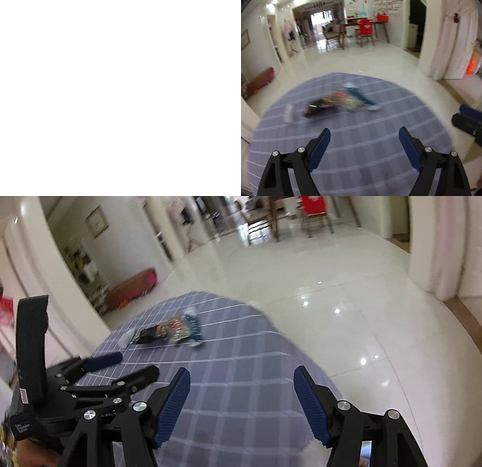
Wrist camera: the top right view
Give the 3D distance separating point (353, 36) and the table @ (363, 148).
roughly 413.2cm

Length of the straight line joining point (414, 109) and point (350, 25)?
Roughly 272.4cm.

How far off is the table @ (363, 148) from whoever took this picture?
Approximately 15.2cm.

How far from the camera would you say point (318, 83) is?
It's about 28.1cm away.

If you measured straight from point (300, 125) to point (318, 83) with a ruler, what would you get?
About 14.1cm apart.

Going by depth from the camera, is point (350, 25) the nearer one relative to point (300, 125)? Write 1 for yes and 0 for no.
0

How far away from the viewer does point (384, 108) sit?
Close to 20.6cm.

